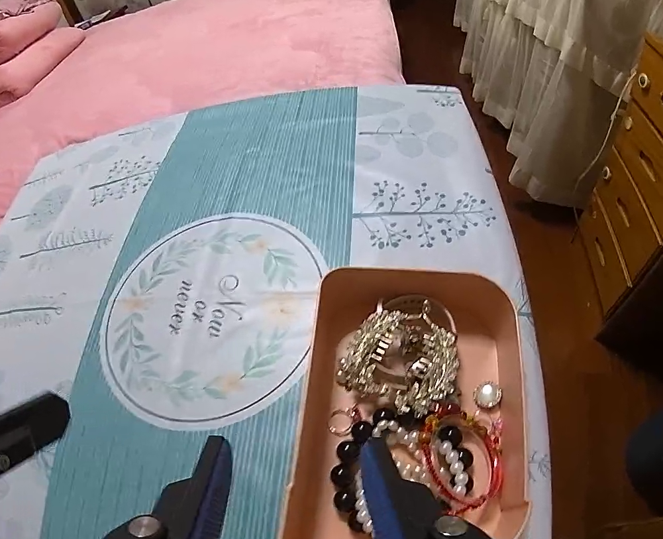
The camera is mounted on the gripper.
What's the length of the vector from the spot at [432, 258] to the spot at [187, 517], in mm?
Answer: The distance is about 285 mm.
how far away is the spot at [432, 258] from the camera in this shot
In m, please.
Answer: Somewhere near 0.323 m.
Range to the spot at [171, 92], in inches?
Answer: 34.0 in or so.
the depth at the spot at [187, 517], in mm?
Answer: I'd estimate 69 mm.
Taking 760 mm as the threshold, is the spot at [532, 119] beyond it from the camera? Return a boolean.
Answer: true
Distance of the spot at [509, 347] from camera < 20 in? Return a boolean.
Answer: true
